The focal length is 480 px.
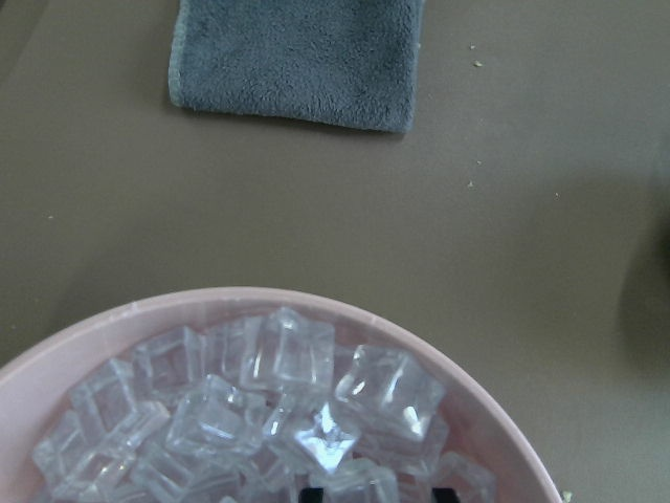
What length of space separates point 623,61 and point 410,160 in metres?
0.139

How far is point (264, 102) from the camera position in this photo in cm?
24.1

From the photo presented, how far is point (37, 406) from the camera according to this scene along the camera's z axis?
0.157 meters

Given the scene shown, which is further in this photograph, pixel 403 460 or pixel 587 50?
pixel 587 50

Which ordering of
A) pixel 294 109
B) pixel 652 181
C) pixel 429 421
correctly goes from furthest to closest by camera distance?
pixel 652 181
pixel 294 109
pixel 429 421

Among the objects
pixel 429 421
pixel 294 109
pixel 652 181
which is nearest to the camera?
pixel 429 421

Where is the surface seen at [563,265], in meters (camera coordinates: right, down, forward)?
(0.118, 0.008, 0.252)

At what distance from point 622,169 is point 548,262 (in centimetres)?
6.9

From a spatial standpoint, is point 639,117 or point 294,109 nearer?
point 294,109

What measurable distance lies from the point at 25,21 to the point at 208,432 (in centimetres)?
23.5

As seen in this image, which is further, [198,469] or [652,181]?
[652,181]

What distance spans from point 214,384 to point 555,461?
0.578 ft

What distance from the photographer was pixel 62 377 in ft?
0.507

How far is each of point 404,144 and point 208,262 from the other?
0.118 m

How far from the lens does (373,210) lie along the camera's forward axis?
24.9cm

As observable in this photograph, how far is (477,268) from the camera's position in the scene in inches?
9.77

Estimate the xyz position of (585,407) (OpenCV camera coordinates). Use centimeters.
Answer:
(12.4, 7.8, 24.1)

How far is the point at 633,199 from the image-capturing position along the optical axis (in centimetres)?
26.1

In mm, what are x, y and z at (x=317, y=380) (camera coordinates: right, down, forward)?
(-6, 42, 154)

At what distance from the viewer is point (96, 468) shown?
16.5cm

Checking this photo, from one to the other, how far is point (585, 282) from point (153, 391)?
21.3 cm

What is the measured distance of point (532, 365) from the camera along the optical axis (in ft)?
0.796

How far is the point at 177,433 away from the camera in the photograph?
0.160 meters
